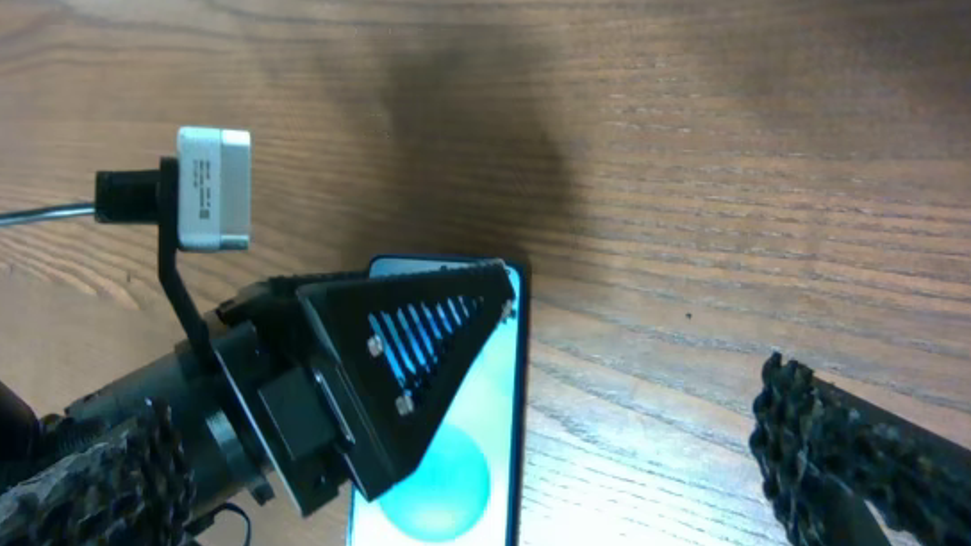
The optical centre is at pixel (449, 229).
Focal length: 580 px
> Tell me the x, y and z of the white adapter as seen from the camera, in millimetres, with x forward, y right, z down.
(198, -80, -27)
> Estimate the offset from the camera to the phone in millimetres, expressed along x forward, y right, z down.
(272, 0, 132)
